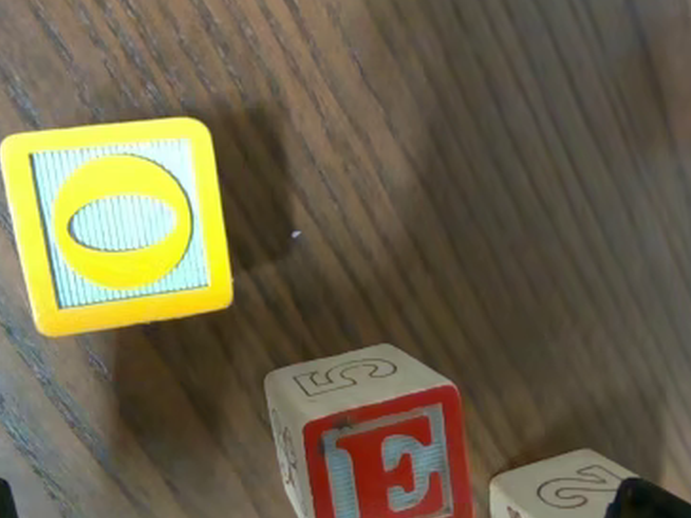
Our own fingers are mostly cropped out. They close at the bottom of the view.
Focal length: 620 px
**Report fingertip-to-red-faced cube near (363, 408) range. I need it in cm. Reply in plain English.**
My estimate: 2.1 centimeters.

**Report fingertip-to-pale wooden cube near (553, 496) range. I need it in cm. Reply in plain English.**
My estimate: 7.3 centimeters.

